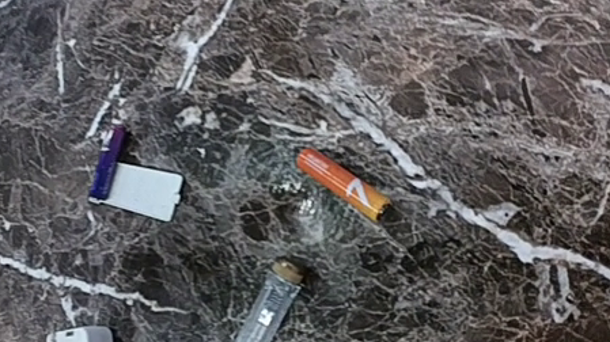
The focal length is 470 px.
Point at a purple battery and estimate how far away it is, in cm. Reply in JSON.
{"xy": [113, 140], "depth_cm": 24.2}
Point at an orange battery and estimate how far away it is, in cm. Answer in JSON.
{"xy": [340, 181], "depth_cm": 18.1}
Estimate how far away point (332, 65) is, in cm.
20.0
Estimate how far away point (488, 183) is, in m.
0.162
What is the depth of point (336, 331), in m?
0.181
